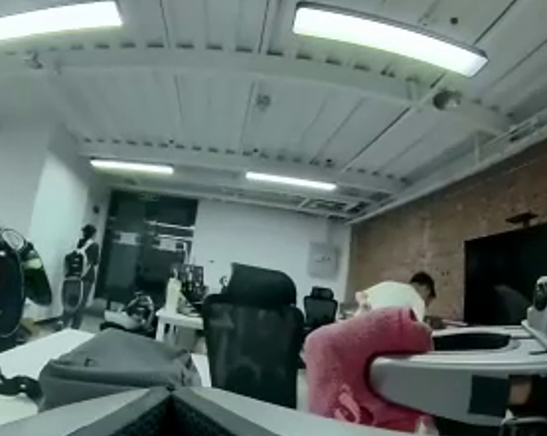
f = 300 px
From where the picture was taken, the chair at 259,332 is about 1.2 m away.
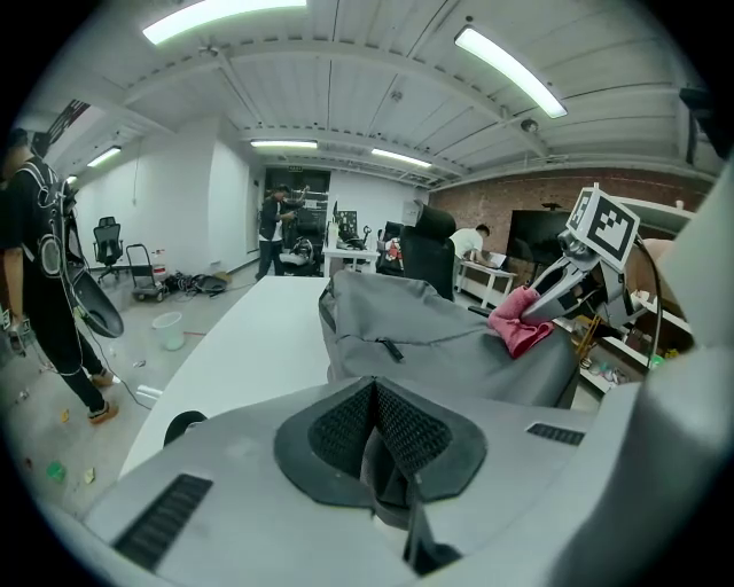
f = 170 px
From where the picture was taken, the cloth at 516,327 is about 0.2 m away.
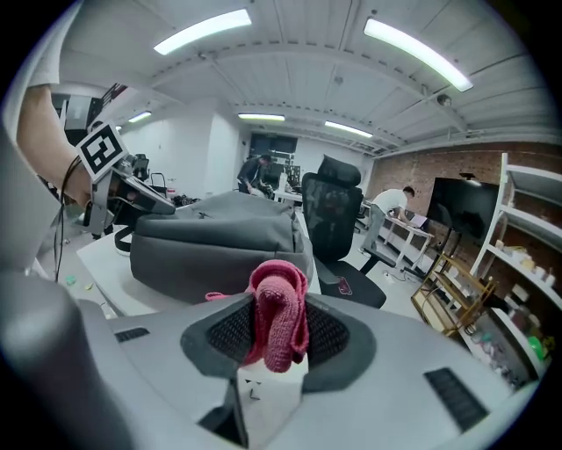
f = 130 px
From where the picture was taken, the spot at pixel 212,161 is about 3.0 m away.
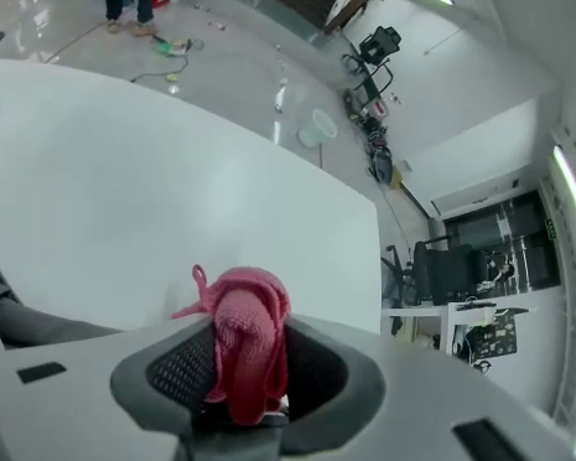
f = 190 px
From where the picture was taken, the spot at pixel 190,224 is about 0.2 m away.
